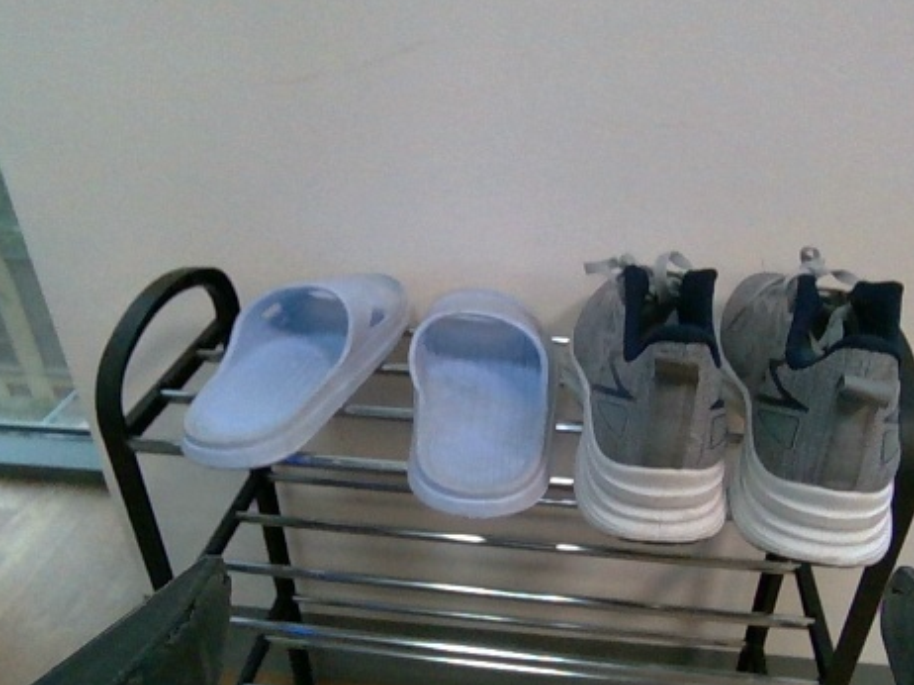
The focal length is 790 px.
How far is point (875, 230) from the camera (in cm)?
53.7
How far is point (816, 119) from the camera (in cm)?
50.4
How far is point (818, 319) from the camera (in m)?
0.403
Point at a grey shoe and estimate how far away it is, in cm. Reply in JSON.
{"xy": [812, 341], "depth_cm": 39.8}
